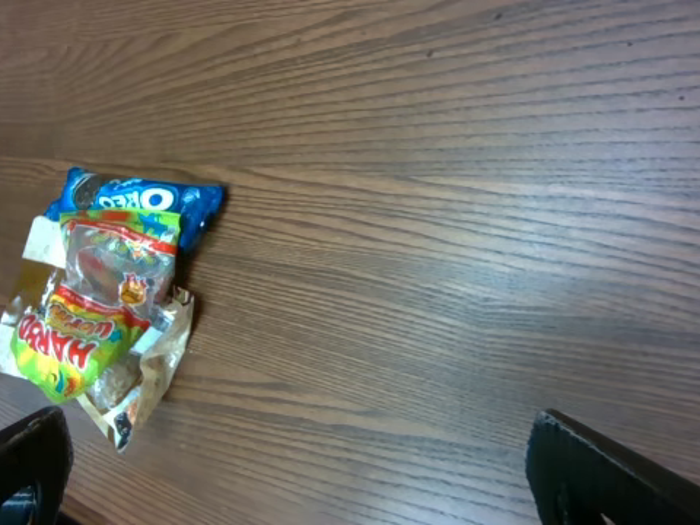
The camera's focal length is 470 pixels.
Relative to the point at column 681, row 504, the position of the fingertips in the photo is higher.
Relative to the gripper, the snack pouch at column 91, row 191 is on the left.
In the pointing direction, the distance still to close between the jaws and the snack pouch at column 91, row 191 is 34.1 centimeters.
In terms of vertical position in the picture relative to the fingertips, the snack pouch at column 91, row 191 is further up.
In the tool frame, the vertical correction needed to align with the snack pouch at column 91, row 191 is 5.0 centimeters down.
